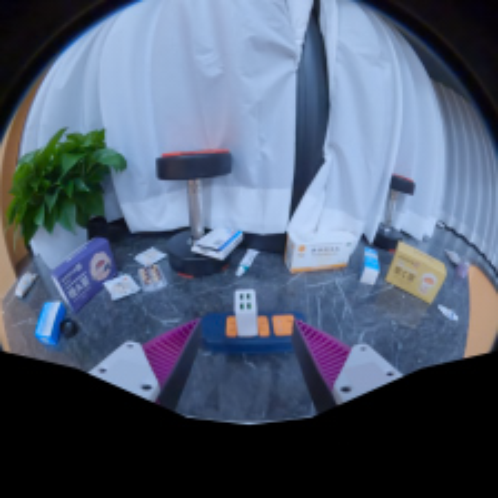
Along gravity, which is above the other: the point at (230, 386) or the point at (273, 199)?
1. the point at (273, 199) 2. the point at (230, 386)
1.

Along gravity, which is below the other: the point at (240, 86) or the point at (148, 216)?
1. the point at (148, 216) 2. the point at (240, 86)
1.

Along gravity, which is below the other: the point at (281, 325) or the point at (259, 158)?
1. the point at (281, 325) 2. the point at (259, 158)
1.

